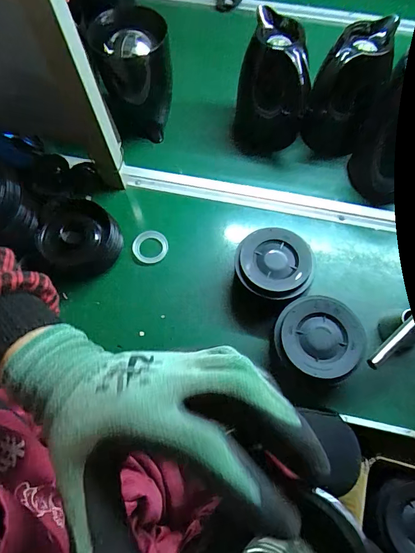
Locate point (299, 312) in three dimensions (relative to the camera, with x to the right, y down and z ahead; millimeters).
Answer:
(125, 48, 505)

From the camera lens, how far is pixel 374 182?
64.2 centimetres

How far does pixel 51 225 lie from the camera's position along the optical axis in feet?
2.04

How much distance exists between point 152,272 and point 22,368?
0.41 m

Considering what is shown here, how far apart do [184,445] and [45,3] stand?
46.9 cm

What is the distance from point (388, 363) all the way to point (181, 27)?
84.0 centimetres

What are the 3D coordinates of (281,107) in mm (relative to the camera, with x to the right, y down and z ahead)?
(127, -291, 639)

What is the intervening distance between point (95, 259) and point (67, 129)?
0.23m

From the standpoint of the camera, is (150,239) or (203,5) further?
(203,5)

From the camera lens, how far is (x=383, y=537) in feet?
1.68

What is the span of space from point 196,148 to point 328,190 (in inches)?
10.12

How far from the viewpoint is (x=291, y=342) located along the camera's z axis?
0.50m

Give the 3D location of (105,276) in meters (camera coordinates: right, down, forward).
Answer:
(-0.172, 0.000, 0.624)

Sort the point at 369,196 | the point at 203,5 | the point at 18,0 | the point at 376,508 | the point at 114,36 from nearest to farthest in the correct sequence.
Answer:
the point at 18,0
the point at 376,508
the point at 114,36
the point at 369,196
the point at 203,5

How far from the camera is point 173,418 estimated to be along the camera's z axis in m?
0.17

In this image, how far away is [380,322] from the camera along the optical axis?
57.5 centimetres

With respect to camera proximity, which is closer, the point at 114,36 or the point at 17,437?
the point at 17,437

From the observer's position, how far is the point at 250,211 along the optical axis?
65.5 cm

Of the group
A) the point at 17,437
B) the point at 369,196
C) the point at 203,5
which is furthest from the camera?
the point at 203,5

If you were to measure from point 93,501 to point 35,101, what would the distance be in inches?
23.48

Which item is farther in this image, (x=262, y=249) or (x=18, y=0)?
(x=262, y=249)

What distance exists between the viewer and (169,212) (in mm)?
661

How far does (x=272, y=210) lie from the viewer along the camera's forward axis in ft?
2.16
